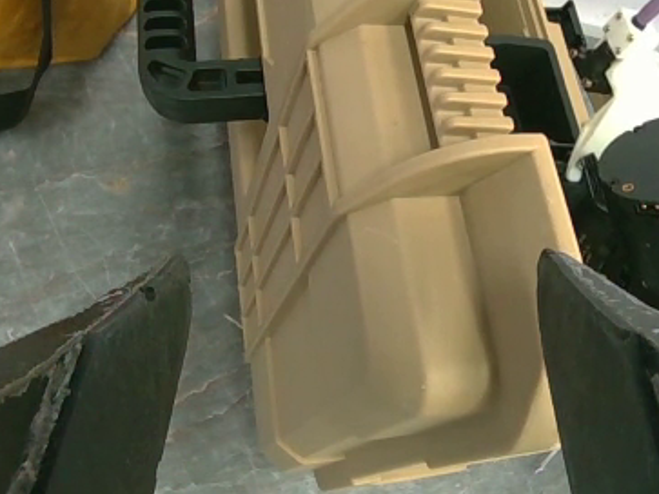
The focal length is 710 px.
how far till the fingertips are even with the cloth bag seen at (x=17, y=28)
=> The approach depth from the fingertips to the cloth bag seen at (x=17, y=28) is about 267 mm.
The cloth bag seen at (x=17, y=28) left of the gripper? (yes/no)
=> yes
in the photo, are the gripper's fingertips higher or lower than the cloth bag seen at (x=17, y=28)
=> In the photo, the gripper's fingertips appear lower than the cloth bag seen at (x=17, y=28).
